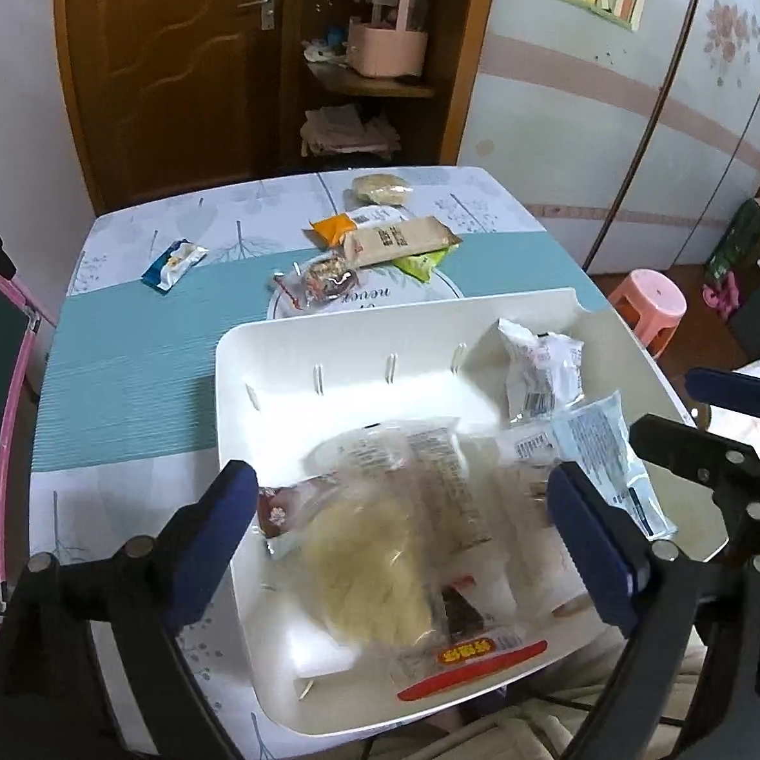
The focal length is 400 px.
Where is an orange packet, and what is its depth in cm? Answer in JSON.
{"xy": [337, 225], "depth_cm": 43.0}
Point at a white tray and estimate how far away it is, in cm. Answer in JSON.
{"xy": [294, 383], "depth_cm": 29.6}
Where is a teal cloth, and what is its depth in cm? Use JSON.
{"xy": [129, 374], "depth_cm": 30.1}
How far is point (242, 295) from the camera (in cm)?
37.5
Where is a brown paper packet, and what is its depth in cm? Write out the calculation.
Pixel: (366, 246)
Opposite edges: (343, 252), (447, 228)
Size in the image = sqrt((447 - 343)**2 + (252 - 228)**2) = 107 px
Real size ~ 11.8 cm
Depth = focal length * real size / size in the image = 400 * 11.8 / 107 = 44.1 cm
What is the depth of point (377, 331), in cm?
28.2
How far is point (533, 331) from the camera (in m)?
0.329
